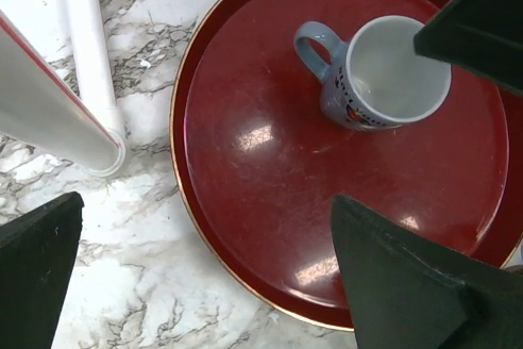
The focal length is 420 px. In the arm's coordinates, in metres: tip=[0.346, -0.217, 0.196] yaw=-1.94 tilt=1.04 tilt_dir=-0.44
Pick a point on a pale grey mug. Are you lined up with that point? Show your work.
Pale grey mug: pixel (381, 86)
Going straight down, the gripper lands at: (188, 211)
Offset right in the picture ≈ 0.139 m
Offset up in the picture ≈ 0.090 m
Picture right, in the arm's axes = (cos(yaw), sin(yaw)) = (cos(-1.94), sin(-1.94)) = (-0.361, -0.933)
Picture up, in the arm's axes = (-sin(yaw), cos(yaw)) = (0.933, -0.361)
Move = offset right · picture right + offset up · picture up = 0.139 · (-0.361, -0.933) + 0.090 · (0.933, -0.361) = (0.034, -0.162) m
New position = tip + move = (0.346, -0.217) + (0.034, -0.162) = (0.380, -0.379) m
Distance to move = √(0.034² + (-0.162)²) = 0.166 m
Lined up (within 0.02 m)? 0.166 ≥ 0.02, so no
